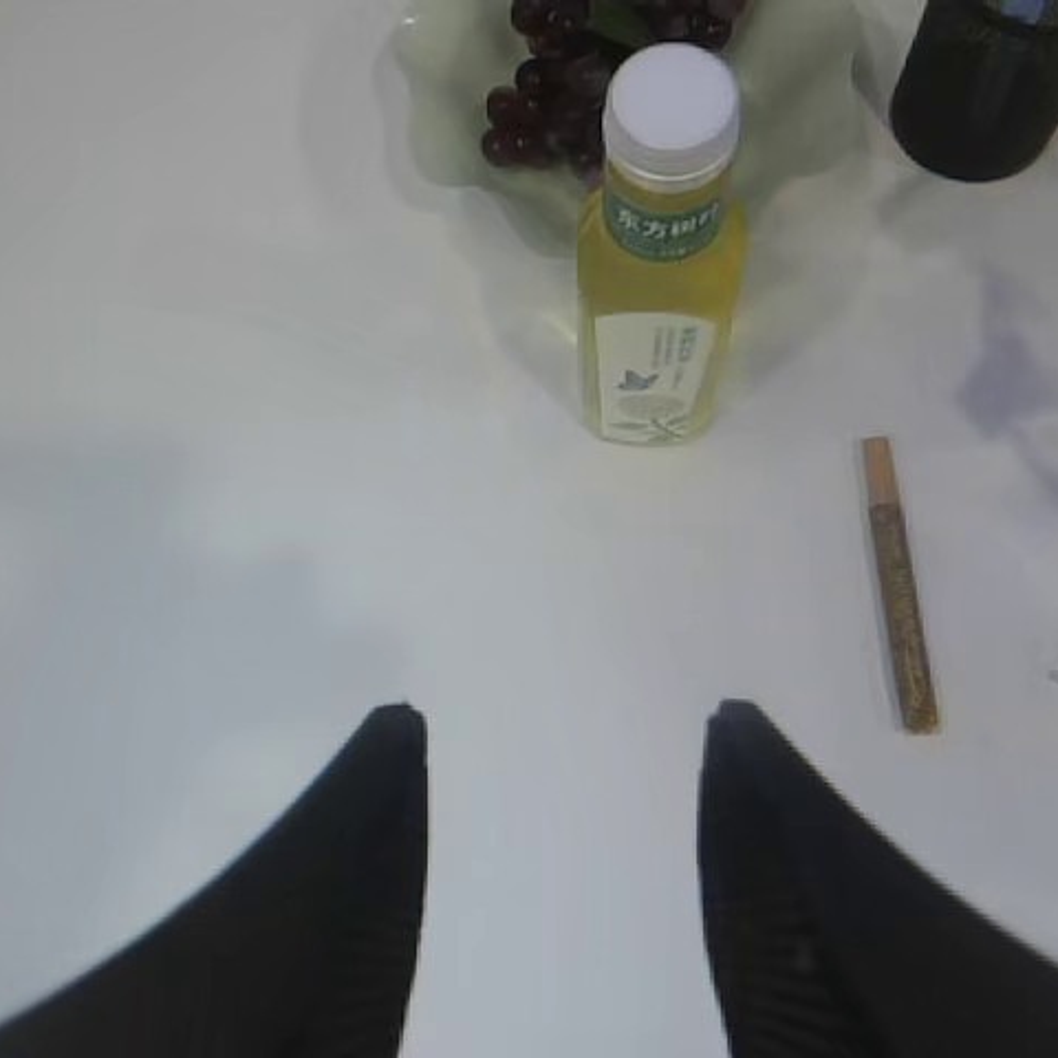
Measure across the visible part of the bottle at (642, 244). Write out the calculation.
Physical size: about 5.7 cm
Opposite edges: (580, 244), (746, 244)
Size in pixels = 746 - 580 = 166 px
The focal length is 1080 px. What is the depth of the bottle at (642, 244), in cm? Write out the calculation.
Distance = focal length * physical size / size in pixels = 1080 * 5.7 / 166 = 37.1 cm
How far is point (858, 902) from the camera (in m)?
0.079
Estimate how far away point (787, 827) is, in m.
0.090
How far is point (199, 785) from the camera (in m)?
0.456
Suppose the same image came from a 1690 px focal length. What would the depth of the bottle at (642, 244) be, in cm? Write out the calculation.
Distance = focal length * physical size / size in pixels = 1690 * 5.7 / 166 = 58.0 cm
